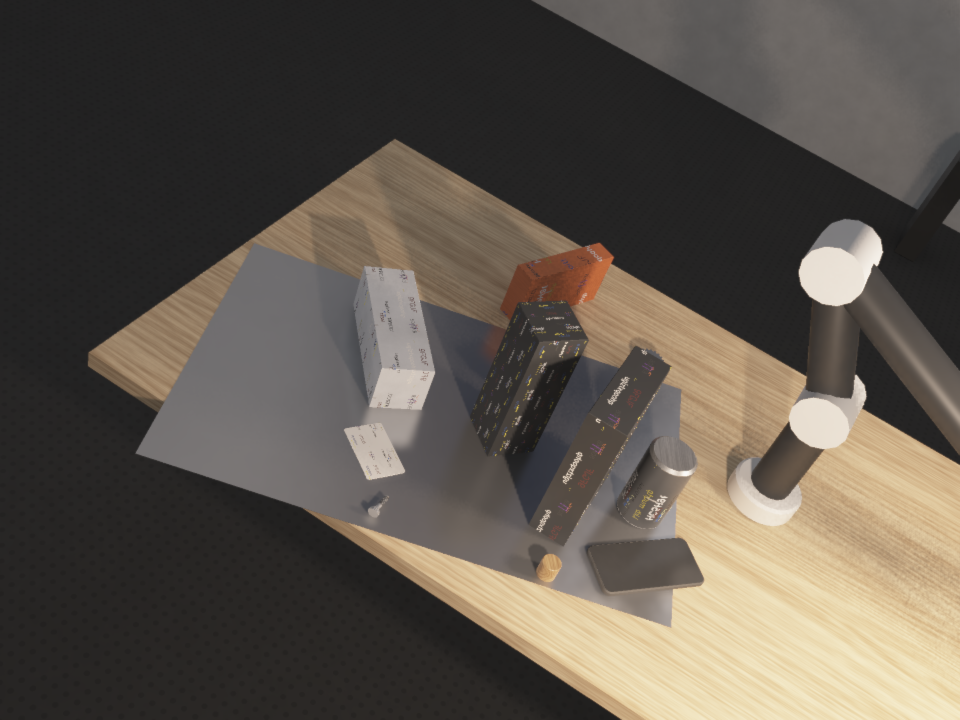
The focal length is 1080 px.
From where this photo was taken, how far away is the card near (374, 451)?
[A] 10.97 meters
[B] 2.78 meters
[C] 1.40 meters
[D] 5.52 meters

C

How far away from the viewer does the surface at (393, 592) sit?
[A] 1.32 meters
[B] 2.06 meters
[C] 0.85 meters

B

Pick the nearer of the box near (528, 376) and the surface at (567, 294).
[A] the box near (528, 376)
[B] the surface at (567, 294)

A

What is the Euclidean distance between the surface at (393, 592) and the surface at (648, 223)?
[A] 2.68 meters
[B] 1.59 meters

B

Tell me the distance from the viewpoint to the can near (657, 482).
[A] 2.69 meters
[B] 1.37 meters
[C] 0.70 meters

B

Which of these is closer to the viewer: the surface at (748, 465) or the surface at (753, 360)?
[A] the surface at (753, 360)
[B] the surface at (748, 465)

B

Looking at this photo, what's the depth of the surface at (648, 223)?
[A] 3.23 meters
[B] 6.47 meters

A

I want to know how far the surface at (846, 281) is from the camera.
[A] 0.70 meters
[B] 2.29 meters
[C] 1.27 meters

C

